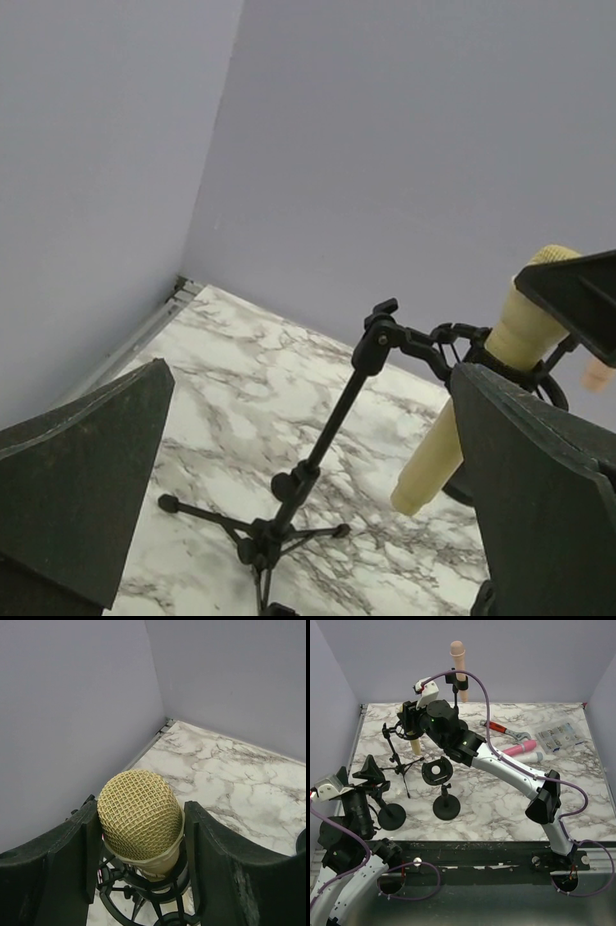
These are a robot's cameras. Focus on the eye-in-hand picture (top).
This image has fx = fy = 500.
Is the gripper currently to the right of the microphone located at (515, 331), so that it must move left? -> Nope
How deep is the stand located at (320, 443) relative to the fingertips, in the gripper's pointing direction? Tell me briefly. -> About 8.6 cm.
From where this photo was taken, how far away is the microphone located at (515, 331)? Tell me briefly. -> Maybe 30.0 cm.
